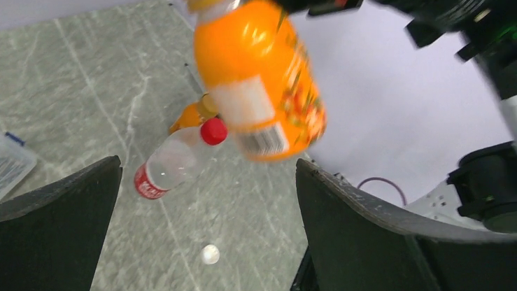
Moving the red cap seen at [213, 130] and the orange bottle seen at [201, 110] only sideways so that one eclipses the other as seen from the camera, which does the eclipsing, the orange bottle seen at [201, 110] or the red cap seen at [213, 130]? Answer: the red cap
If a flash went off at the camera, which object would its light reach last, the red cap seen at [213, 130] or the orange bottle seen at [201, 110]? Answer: the orange bottle
